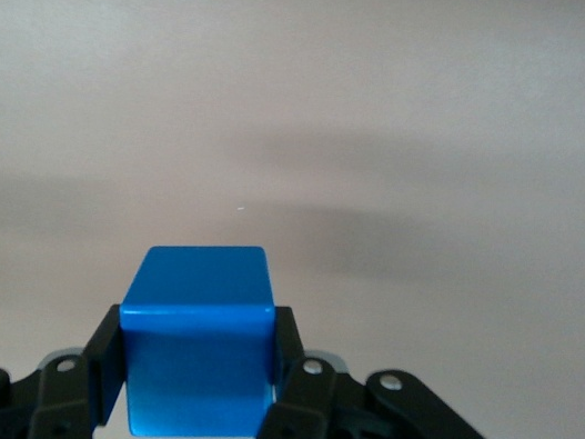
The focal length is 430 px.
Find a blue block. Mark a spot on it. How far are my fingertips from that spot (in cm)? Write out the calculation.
Where the fingertips would meet: at (204, 330), depth ~ 16.4 cm
Blue block: at (199, 305), depth ~ 13.4 cm
Forward = object depth - fingertip depth = 13.4 - 16.4 = -3.0 cm
Right of the fingertips ~ 0.0 cm
Down from the fingertips ~ -1.9 cm
Straight-line distance = sqrt(forward**2 + right**2 + down**2) = sqrt((-3.0)**2 + 0.0**2 + (-1.9)**2) = 3.6 cm
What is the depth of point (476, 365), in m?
0.41
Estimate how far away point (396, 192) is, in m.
0.38
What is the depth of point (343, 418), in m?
0.10
